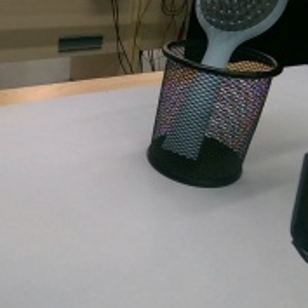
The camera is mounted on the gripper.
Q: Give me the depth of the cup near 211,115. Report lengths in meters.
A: 0.292 m
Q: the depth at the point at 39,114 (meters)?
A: 0.390 m
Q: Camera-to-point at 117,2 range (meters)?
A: 1.541 m
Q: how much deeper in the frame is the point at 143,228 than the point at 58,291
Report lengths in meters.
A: 0.059 m
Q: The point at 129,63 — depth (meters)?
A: 1.730 m
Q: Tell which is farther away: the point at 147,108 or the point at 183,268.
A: The point at 147,108
